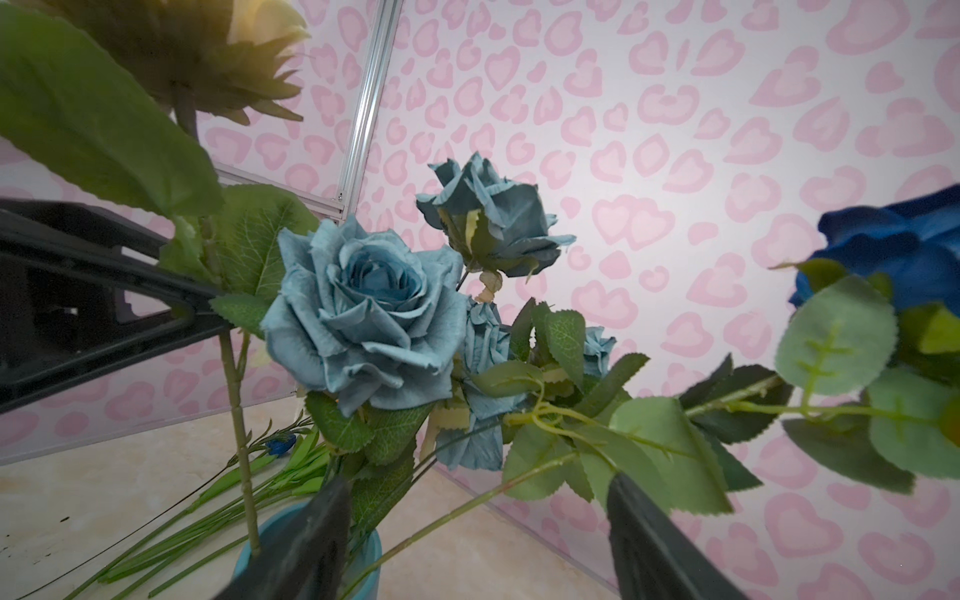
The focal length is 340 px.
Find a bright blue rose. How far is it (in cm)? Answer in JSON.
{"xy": [361, 323], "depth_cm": 12.8}
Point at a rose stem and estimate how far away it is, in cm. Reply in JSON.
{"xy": [181, 88], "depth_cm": 15.0}
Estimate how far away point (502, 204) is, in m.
0.16
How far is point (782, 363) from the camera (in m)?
0.12
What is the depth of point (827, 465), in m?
0.12
